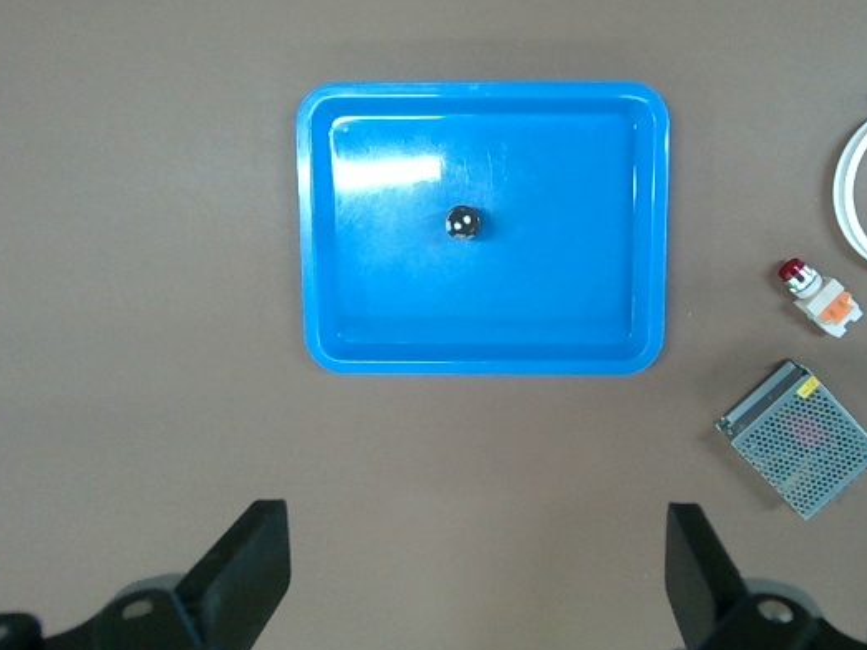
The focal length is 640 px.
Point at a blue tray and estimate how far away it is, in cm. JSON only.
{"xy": [554, 164], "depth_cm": 60.4}
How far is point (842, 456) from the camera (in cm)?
60.2
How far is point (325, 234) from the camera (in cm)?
60.5
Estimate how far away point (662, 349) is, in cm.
62.8
